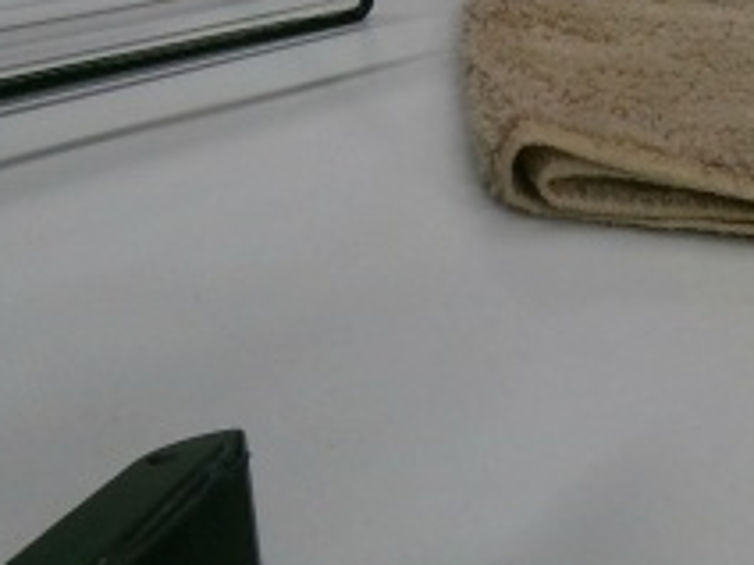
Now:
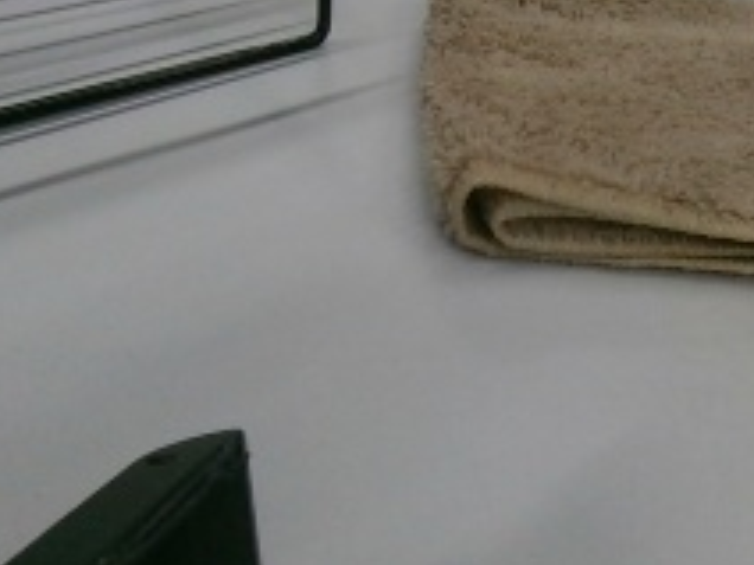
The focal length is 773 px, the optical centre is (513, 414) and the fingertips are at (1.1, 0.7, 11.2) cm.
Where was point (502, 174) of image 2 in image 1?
[549, 133]
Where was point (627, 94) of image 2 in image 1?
[663, 67]
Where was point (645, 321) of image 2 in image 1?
[683, 279]
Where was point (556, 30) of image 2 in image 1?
[592, 7]
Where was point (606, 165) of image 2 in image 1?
[646, 130]
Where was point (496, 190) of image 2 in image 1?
[543, 148]
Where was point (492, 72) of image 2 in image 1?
[533, 44]
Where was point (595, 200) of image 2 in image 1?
[638, 162]
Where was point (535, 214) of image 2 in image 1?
[580, 174]
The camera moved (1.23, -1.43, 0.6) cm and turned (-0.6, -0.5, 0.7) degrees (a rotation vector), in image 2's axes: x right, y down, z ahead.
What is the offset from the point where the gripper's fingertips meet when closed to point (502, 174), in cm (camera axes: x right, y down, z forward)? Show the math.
Same point in image 1: (549, 133)
Lens distortion: small
With the camera's turn undone = (549, 133) rotated by (0.6, 0.5, -0.7) degrees = (552, 123)
Parallax in y = 123 - 174 = -51 px
Pixels from centre = 123 - 414 = -291 px
Depth = (focal length * move down - pixels from centre * move ahead) / parallax = (773 * (-1.43) - (-291) * 0.6) / (-51) = (-1105.39 - (-174.6)) / (-51) = -930.79 / (-51) = 18.3 cm
Right of the camera = (x - centre x) * depth / focal length = (502 - 513) * 18.3 / 773 = -0.3 cm
Down from the camera = (y - centre y) * depth / focal length = (174 - 414) * 18.3 / 773 = -5.7 cm
Offset = (right, down, depth) - fingertips = (-0.3, -5.7, 18.3) - (1.1, 0.7, 11.2) = (-1.4, -6.4, 7.1) cm
Between the fingers? no
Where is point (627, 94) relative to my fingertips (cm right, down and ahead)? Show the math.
Same point in image 1: (663, 67)
Lens distortion: small
With the camera's turn undone = (663, 67) rotated by (0.6, 0.5, -0.7) degrees = (666, 55)
Parallax in x = 666 - 627 = 39 px
Pixels from centre = 666 - 513 = 153 px
Depth = (focal length * move right - pixels from centre * move ahead) / parallax = (773 * 1.23 - 153 * 0.6) / 39 = (950.79 - 91.8) / 39 = 858.99 / 39 = 22.0 cm
Right of the camera = (x - centre x) * depth / focal length = (627 - 513) * 22.0 / 773 = 3.2 cm
Down from the camera = (y - centre y) * depth / focal length = (94 - 414) * 22.0 / 773 = -9.1 cm
Offset = (right, down, depth) - fingertips = (3.2, -9.1, 22.0) - (1.1, 0.7, 11.2) = (2.1, -9.8, 10.8) cm
Between the fingers? no
